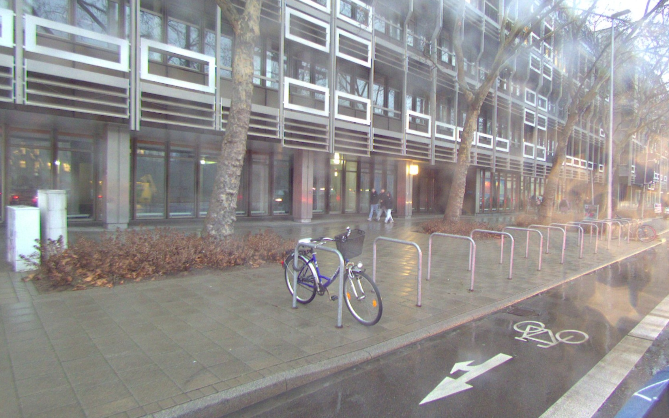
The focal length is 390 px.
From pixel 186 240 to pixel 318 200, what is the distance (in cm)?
1443

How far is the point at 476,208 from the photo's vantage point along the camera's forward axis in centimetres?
2693

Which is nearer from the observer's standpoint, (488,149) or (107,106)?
(107,106)

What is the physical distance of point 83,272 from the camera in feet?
20.5

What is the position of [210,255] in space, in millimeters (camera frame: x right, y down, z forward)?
(-2236, 803, 7097)

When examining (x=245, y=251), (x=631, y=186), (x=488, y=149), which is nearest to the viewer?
(x=245, y=251)

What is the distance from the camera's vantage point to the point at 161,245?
7228 mm

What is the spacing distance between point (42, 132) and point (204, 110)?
5.30 m

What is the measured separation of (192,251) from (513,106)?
2673cm

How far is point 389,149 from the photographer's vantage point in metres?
18.8

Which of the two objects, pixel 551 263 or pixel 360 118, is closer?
pixel 551 263

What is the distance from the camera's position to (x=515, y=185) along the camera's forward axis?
1239 inches

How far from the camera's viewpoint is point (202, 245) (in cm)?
755

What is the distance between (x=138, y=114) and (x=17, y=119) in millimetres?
3459

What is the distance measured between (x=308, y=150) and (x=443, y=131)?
10.4 metres

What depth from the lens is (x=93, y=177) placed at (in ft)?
45.6

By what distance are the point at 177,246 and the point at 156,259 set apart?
37.1 inches

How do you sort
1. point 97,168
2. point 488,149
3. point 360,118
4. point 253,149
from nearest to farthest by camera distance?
point 97,168 → point 360,118 → point 253,149 → point 488,149

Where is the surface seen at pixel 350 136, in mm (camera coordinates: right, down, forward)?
(739, -3226, 18122)

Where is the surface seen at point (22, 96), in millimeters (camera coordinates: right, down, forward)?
(-7382, -2554, 9173)

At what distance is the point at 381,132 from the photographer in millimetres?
18043

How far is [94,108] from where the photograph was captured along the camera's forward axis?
33.6 ft

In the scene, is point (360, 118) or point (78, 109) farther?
point (360, 118)
